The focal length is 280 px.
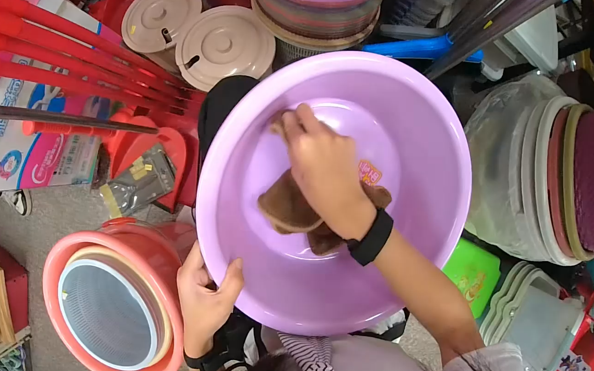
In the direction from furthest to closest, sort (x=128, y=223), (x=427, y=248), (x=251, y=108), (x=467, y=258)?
(x=467, y=258) → (x=128, y=223) → (x=427, y=248) → (x=251, y=108)

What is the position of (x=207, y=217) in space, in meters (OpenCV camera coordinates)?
(-0.082, 0.030, 0.251)

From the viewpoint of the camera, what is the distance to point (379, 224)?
284mm

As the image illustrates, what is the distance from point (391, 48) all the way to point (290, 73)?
0.35 meters

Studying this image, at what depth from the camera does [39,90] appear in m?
0.37

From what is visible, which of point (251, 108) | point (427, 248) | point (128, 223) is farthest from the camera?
point (128, 223)

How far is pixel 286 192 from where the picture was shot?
0.36m

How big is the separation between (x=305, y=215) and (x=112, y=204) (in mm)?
701

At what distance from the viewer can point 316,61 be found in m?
0.23

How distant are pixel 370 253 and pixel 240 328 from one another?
18.2cm

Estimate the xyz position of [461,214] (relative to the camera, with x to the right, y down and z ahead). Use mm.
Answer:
(215, 32, 319)

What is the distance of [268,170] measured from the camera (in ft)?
1.24

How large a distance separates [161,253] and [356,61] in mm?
486

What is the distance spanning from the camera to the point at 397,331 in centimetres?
40.6

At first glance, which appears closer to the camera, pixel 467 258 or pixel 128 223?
pixel 128 223

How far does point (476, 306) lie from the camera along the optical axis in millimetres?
602

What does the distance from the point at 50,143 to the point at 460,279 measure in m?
1.08

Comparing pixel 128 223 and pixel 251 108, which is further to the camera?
pixel 128 223

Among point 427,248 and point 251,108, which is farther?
point 427,248

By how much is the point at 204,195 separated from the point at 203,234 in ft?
0.13

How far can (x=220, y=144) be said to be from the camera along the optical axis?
236 millimetres

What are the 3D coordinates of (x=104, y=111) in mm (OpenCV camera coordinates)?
(-601, -256, 727)

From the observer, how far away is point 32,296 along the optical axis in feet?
2.44
